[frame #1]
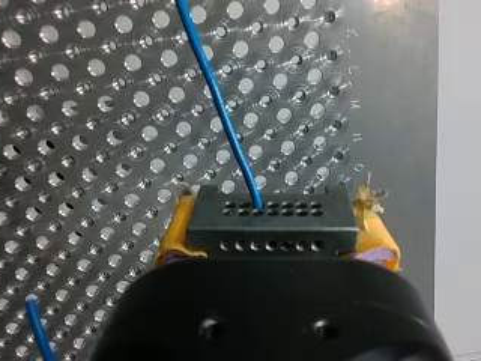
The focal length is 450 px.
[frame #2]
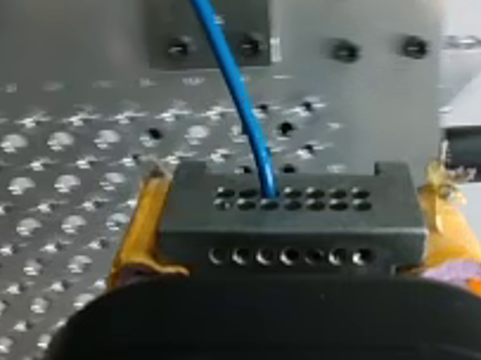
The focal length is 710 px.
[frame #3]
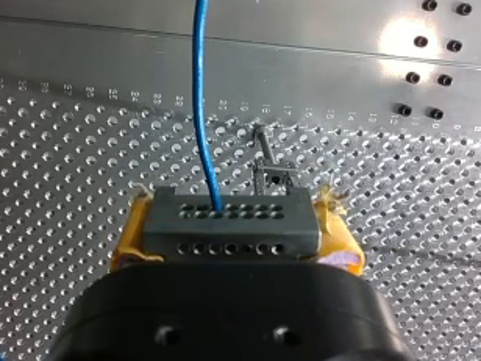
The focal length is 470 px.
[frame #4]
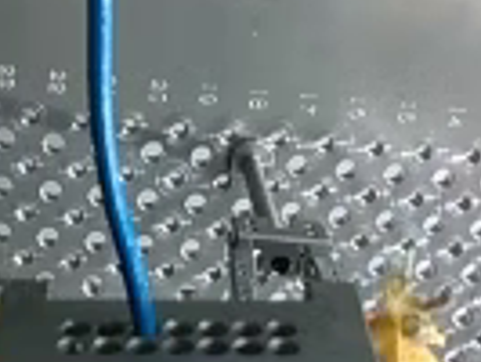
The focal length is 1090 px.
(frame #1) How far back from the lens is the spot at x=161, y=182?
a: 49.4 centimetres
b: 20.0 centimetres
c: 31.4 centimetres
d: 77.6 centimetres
c
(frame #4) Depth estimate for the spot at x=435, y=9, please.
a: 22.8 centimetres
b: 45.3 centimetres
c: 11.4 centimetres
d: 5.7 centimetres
b
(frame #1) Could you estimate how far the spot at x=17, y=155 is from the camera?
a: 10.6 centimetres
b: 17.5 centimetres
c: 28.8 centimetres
c
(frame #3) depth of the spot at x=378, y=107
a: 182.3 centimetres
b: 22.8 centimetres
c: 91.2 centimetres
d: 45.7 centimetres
d
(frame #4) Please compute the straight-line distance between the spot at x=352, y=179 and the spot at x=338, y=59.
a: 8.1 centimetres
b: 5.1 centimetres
b
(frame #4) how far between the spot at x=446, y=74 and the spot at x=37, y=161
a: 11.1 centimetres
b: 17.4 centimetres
b
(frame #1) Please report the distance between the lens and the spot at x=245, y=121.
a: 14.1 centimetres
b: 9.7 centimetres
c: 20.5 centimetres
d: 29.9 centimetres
d
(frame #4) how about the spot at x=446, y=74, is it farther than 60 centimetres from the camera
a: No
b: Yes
a
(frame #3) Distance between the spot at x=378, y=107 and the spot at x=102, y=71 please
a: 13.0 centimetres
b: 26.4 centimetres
b
